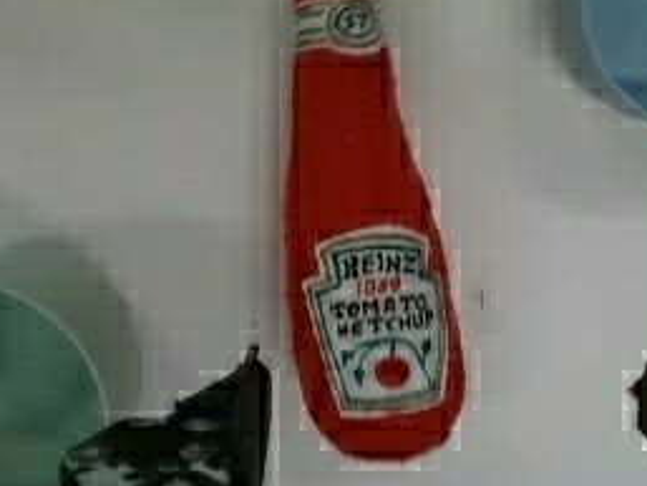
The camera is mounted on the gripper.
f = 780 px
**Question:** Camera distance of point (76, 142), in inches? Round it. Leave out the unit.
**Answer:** 14

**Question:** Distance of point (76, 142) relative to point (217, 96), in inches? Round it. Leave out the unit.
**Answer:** 3

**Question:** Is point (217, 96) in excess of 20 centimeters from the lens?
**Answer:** Yes

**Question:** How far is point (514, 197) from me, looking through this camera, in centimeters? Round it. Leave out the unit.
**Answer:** 36

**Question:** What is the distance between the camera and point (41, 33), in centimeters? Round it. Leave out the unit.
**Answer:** 35

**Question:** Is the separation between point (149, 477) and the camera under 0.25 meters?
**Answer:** Yes

